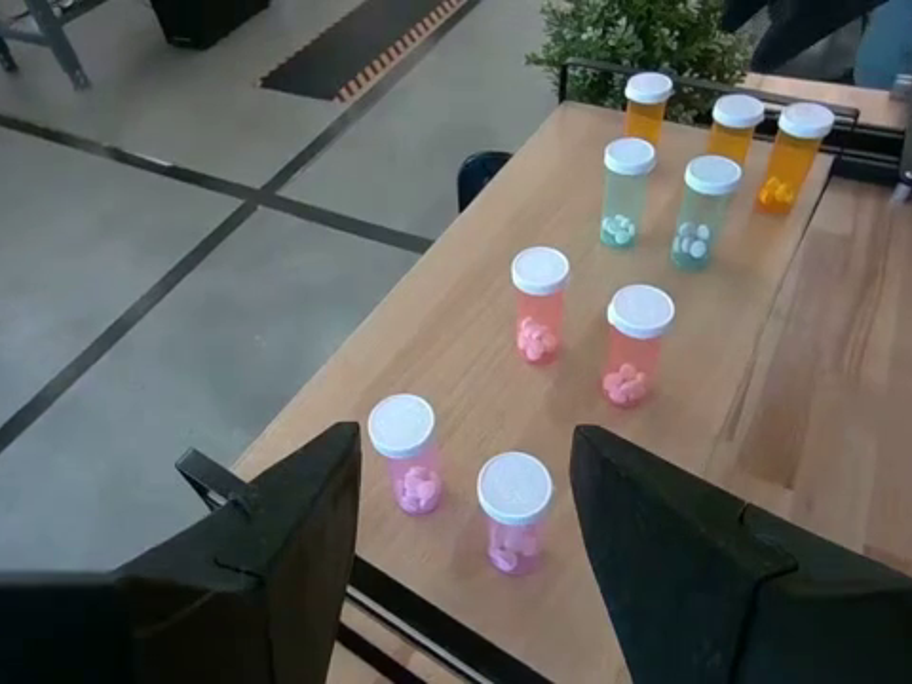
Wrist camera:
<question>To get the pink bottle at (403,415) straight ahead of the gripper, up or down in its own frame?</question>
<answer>Move down.</answer>
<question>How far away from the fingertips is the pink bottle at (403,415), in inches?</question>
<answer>Approximately 5.3 inches.</answer>
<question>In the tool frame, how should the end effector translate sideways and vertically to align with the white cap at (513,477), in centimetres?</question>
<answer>Move 2.2 centimetres to the right and 6.4 centimetres down.</answer>
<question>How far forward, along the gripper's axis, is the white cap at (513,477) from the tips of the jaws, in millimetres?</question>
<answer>Approx. 95 millimetres.</answer>
